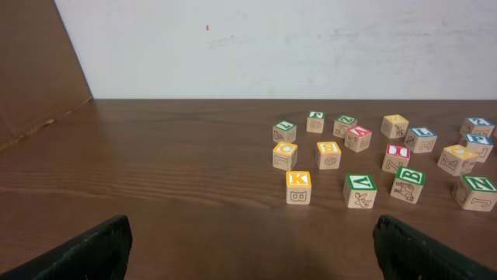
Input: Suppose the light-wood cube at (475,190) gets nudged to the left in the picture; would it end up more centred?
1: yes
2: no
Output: 1: yes
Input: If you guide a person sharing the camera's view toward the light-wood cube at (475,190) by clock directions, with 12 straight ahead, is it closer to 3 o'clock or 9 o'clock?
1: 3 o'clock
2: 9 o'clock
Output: 1: 3 o'clock
